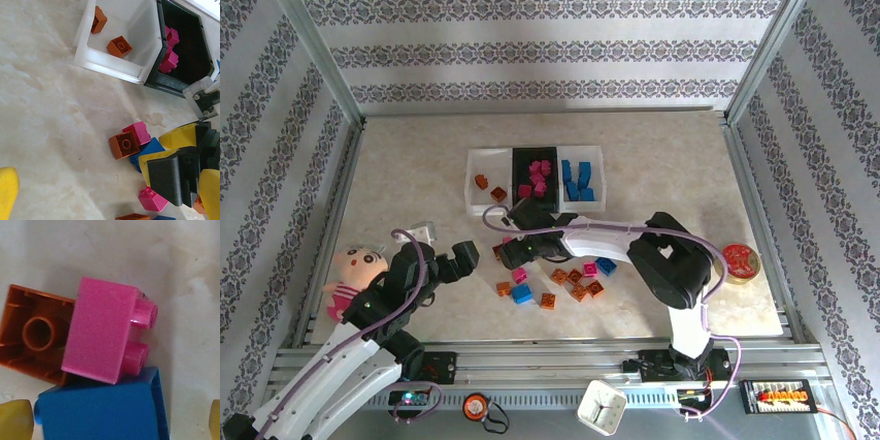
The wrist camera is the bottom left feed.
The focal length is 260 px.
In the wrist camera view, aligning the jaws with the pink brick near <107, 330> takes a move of 5 millimeters left and 32 millimeters up.
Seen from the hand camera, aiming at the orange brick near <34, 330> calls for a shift up.
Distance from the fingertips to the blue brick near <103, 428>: 12 millimeters.
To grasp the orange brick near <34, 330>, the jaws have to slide left.
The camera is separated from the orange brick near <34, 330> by 104 millimeters.
